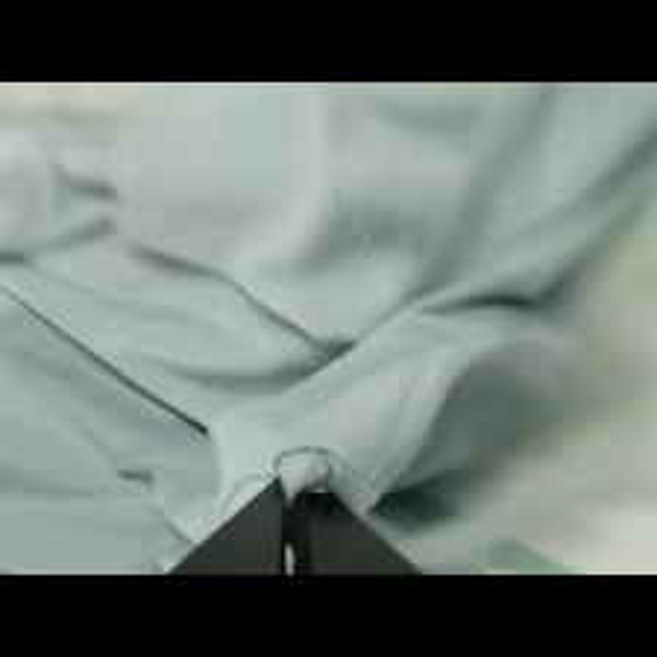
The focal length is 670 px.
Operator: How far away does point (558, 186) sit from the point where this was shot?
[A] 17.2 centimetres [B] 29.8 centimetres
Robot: [B] 29.8 centimetres
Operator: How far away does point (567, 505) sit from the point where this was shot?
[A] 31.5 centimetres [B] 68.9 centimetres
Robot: [A] 31.5 centimetres
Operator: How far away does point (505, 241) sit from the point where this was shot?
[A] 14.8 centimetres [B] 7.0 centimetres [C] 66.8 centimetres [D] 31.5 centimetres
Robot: [D] 31.5 centimetres
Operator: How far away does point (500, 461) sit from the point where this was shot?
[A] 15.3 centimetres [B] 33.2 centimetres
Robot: [B] 33.2 centimetres
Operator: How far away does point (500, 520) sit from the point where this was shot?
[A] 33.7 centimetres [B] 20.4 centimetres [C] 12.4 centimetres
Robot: [A] 33.7 centimetres
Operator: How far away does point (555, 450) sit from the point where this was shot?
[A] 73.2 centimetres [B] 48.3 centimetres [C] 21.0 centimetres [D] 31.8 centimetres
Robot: [D] 31.8 centimetres
